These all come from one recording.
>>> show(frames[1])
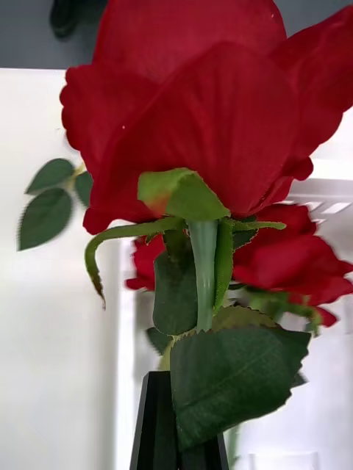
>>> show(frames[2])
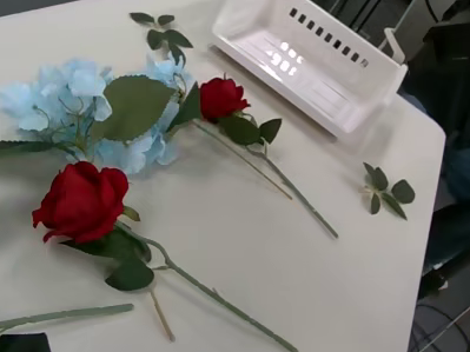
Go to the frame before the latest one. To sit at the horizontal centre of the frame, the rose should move left.
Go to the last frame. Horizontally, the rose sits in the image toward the left.
